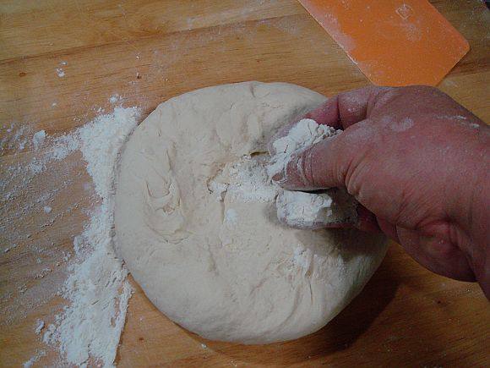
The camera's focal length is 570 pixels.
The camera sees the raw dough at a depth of fifty-one centimetres.
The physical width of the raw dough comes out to twenty-four centimetres.
